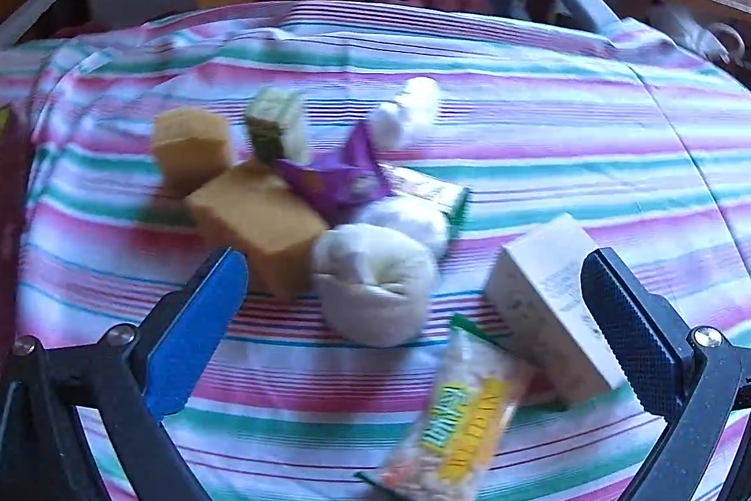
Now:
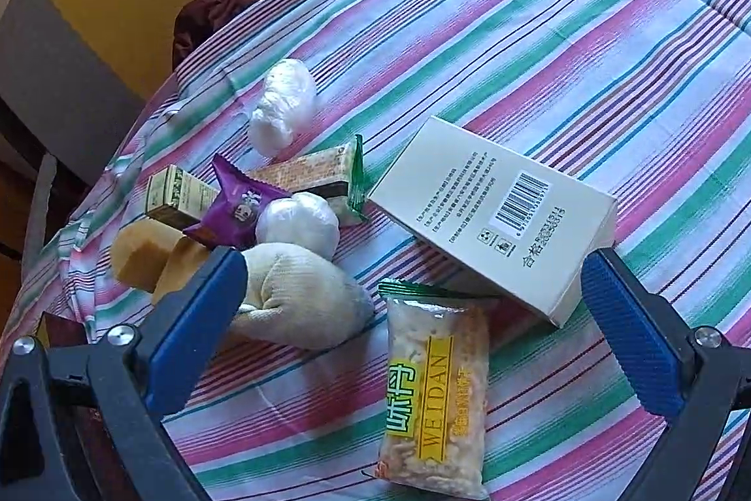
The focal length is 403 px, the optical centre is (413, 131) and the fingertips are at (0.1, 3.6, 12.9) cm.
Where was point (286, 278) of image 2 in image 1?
[421, 273]
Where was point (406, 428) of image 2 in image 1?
[444, 444]
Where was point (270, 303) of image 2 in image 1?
[394, 287]
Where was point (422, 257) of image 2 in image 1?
[481, 310]
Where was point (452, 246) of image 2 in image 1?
[564, 314]
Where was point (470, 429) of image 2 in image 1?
[487, 462]
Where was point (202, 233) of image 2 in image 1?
[305, 175]
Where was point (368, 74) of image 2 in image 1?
[485, 140]
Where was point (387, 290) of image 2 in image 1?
[458, 322]
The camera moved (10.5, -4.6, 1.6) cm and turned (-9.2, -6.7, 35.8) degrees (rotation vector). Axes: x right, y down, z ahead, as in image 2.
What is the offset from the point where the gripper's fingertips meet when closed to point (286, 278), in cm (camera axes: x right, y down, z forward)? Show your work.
Match in image 1: (421, 273)
Lens distortion: large, but it has little effect on this depth
Without the rotation = (421, 273) rotated by (9.2, 6.7, -35.8) degrees = (526, 165)
Disparity in x = 526 - 286 = 240 px
Pixels from centre = 526 - 413 = 113 px
Depth = (focal length * move right - pixels from centre * move ahead) / disparity = (403 * 10.5 - 113 * 1.6) / 240 = (4231.5 - 180.8) / 240 = 4050.7 / 240 = 16.9 cm
Right of the camera ≈ -5.8 cm
Down from the camera ≈ 6.7 cm
From the fingertips = (right, down, depth) - fingertips = (-5.8, 6.7, 16.9) - (0.1, 3.6, 12.9) = (-5.9, 3.1, 4.0) cm
Between the fingers? no
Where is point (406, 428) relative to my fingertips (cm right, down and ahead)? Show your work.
Match in image 1: (444, 444)
Lens distortion: too large to triangulate
Depth by eye ≈ 13.7 cm
Right of the camera ≈ -0.3 cm
Down from the camera ≈ 12.6 cm
From the fingertips = (right, down, depth) - fingertips = (-0.3, 12.6, 13.7) - (0.1, 3.6, 12.9) = (-0.4, 9.0, 0.8) cm
Between the fingers? no
